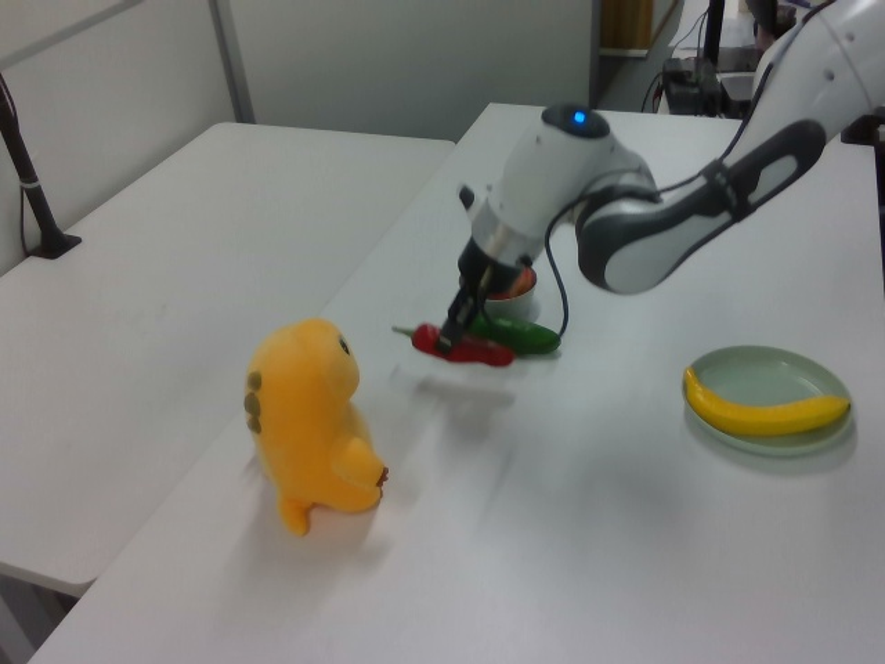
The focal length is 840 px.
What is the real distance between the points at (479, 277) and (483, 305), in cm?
5.4
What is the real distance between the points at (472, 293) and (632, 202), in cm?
22.4
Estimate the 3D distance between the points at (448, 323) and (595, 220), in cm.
22.2
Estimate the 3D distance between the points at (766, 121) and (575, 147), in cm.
18.1
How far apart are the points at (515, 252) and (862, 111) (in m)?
0.369
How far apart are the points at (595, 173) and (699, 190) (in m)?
0.118
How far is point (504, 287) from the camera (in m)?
0.985
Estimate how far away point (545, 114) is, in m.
0.870
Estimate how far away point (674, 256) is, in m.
0.849
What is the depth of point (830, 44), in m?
0.786
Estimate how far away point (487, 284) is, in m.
0.980
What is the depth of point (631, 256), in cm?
83.9
